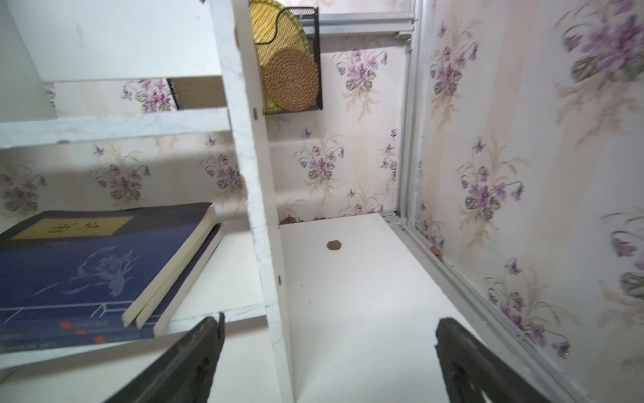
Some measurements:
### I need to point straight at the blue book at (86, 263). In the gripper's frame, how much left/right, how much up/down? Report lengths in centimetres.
18.3 centimetres to the left, 2.9 centimetres down

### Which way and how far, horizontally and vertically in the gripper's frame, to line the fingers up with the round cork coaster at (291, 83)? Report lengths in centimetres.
6.2 centimetres to the left, 8.2 centimetres up

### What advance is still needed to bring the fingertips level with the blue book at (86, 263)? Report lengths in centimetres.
7.0 centimetres

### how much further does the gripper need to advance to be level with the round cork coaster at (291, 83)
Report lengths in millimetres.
397 millimetres

